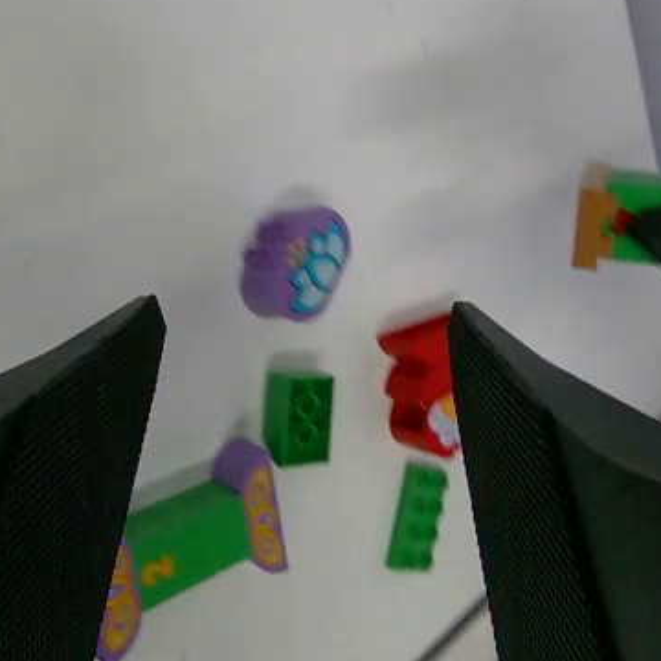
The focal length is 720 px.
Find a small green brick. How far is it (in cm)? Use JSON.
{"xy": [425, 483], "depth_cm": 45.5}
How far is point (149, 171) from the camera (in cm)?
35.2
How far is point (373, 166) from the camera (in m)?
0.44
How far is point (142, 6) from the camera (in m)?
0.35
